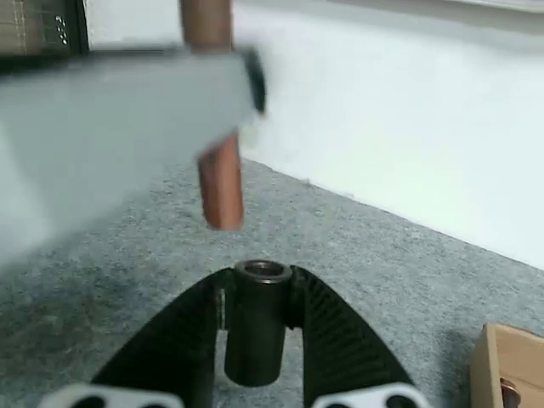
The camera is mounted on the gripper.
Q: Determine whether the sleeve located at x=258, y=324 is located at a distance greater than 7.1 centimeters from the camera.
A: yep
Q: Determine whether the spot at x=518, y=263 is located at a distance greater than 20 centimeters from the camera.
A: yep
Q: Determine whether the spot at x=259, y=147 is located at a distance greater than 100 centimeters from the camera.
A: nope
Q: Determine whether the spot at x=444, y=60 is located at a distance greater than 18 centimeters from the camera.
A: yep
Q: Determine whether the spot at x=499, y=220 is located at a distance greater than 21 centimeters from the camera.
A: yep
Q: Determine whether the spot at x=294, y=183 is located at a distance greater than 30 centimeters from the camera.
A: yep
